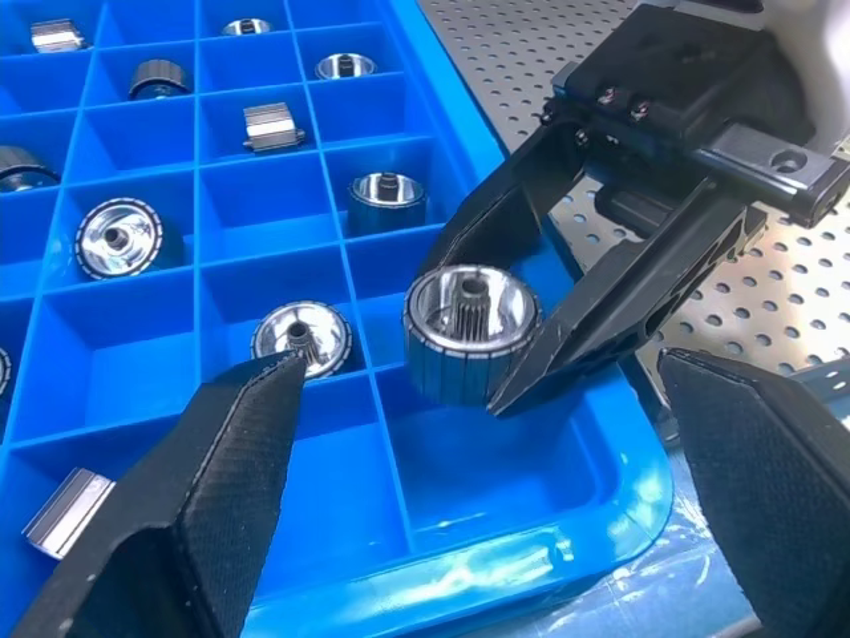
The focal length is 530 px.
The real-world width of the metal roller @ (470,315) is close to 3.4 cm.
